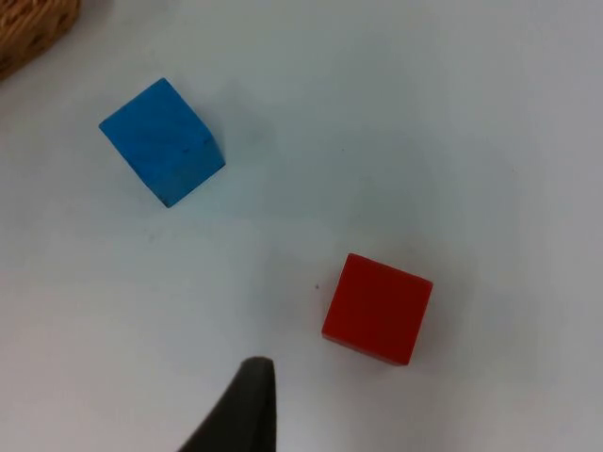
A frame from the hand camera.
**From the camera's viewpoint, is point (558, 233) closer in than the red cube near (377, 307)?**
No

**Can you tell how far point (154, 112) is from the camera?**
About 34.3 centimeters

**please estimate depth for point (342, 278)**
About 31.4 centimeters

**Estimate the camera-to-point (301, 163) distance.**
About 38.3 centimeters

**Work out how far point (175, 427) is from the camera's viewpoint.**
About 34.7 centimeters

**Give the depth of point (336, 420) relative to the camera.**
About 34.3 centimeters

